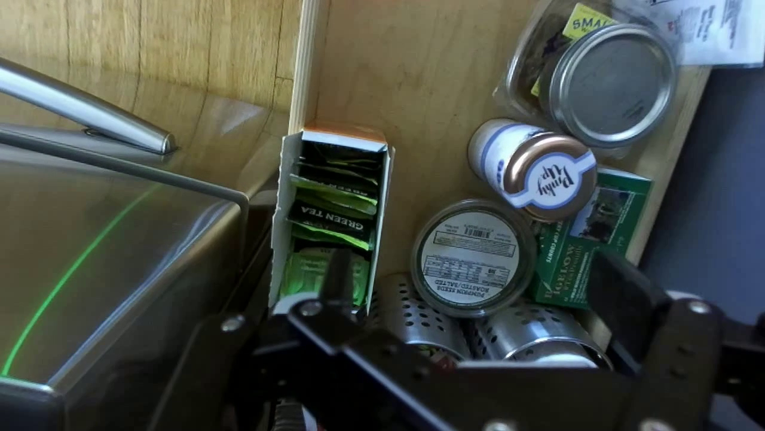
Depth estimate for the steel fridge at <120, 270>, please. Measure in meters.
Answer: 0.237 meters.
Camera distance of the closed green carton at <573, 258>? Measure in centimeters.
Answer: 40.3 centimeters.
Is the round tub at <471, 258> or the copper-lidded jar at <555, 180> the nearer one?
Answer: The copper-lidded jar.
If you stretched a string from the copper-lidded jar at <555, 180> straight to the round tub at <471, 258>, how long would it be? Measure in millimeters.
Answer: 125 millimeters.
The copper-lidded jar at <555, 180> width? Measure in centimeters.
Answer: 6.0 centimeters.
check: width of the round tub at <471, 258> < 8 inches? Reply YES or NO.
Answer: YES.
